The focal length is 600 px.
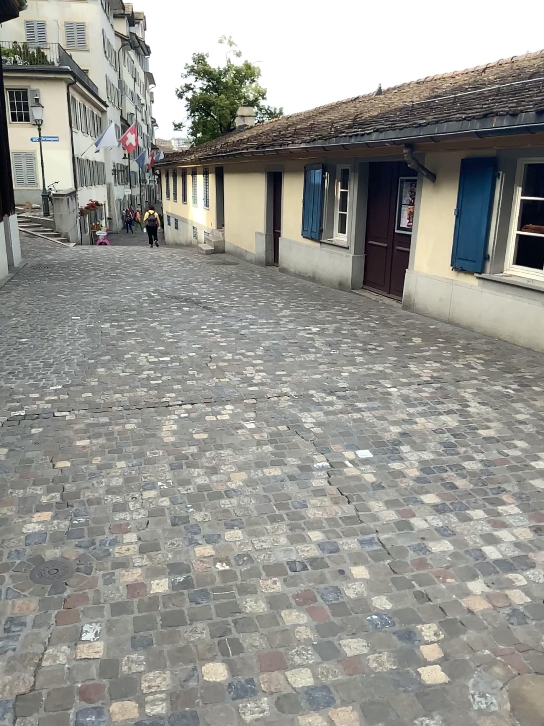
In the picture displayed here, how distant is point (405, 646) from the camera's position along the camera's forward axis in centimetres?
227

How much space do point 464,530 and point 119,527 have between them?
68.2 inches

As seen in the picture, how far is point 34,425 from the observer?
4.16 meters

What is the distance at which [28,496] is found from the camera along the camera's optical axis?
3240 millimetres

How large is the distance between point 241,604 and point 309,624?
0.29 m

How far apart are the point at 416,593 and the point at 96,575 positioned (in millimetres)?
1378

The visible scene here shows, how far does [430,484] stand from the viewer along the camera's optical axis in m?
3.49

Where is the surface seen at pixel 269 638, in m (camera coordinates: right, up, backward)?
(-0.01, -1.07, -2.28)

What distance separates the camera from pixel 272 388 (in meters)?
4.93

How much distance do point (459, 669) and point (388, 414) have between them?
95.7 inches

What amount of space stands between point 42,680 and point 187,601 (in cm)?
61

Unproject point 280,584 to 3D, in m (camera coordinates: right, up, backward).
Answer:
(0.04, -0.99, -2.60)

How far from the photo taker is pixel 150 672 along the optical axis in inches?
82.2

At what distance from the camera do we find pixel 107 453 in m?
3.74

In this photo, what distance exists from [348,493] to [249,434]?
3.08ft

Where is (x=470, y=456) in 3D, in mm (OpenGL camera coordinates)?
(1271, -647, -3834)

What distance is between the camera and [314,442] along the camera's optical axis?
398 centimetres

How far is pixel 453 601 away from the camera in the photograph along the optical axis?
99.6 inches
